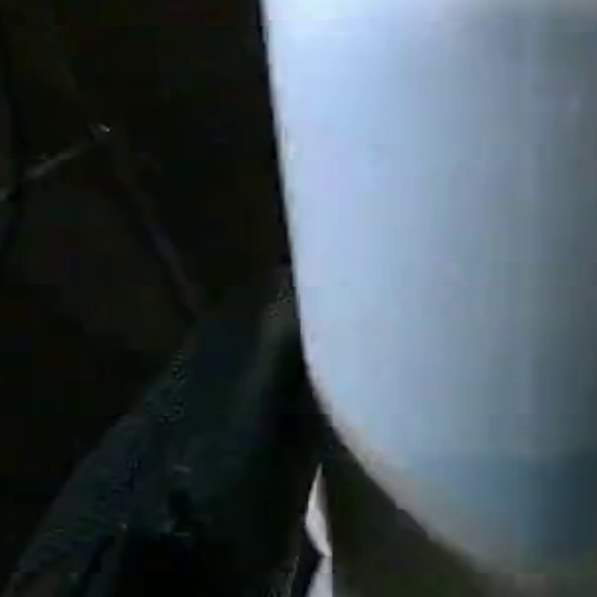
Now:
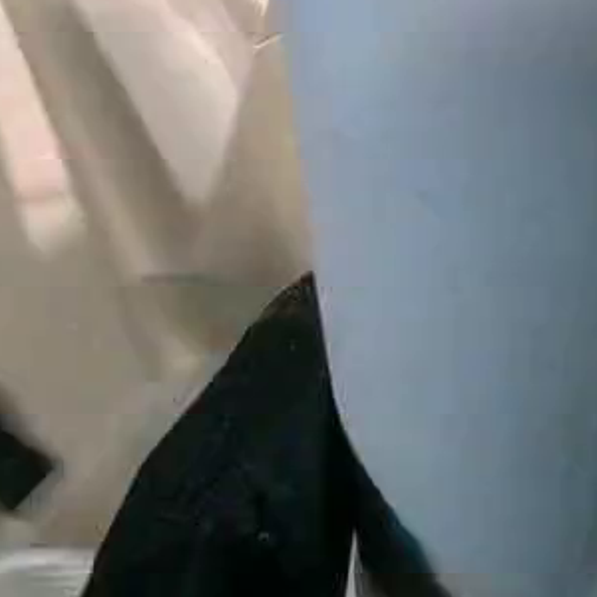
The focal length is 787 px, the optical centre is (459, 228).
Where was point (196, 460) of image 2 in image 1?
on the gripper
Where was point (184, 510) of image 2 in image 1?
on the gripper
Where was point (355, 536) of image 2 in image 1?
on the gripper
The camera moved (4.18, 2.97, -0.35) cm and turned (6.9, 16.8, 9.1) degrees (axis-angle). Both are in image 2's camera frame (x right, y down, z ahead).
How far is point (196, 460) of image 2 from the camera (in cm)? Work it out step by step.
Same point in image 1: it moves with the camera, so can't triangulate
Estimated depth ≈ 6.5 cm
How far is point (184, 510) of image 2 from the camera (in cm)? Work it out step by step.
Same point in image 1: it moves with the camera, so can't triangulate
Estimated depth ≈ 6.1 cm
